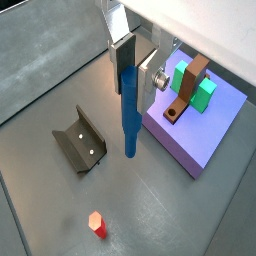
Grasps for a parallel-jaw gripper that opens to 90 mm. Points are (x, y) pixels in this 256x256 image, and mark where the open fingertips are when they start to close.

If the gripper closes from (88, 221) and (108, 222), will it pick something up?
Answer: Yes

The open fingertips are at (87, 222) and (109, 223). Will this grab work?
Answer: Yes

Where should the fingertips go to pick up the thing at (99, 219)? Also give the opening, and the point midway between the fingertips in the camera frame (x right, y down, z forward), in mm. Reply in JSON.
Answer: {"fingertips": [[89, 238], [107, 213]], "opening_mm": 42, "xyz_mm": [-48, 131, 276]}

